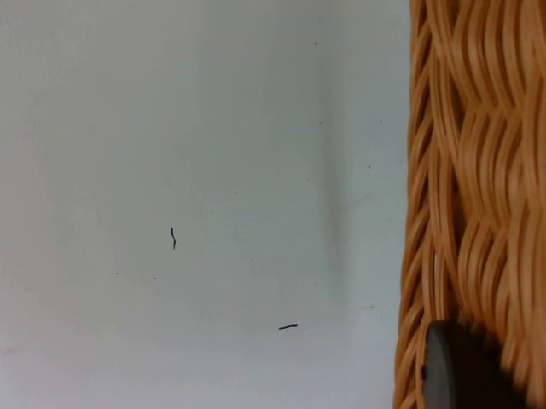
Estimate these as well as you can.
Of pixel (x=450, y=331) and pixel (x=336, y=146), the one nearer the lens is pixel (x=450, y=331).
Comparing pixel (x=337, y=361) and pixel (x=30, y=48), the smaller distance from the camera belongs to pixel (x=30, y=48).
Pixel (x=336, y=146) and pixel (x=30, y=48) are 20.0 centimeters apart.
Pixel (x=130, y=216) appears at a camera distance of 31.6 centimeters.
The distance from the camera to pixel (x=384, y=285) comes out to 39.1 centimeters.
